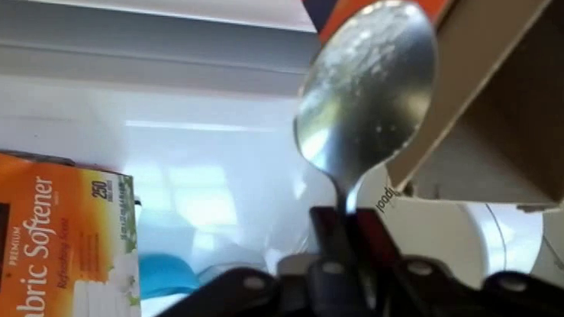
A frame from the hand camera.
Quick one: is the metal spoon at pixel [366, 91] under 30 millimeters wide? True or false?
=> false
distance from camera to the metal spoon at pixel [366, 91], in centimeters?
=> Somewhere near 15 centimeters.
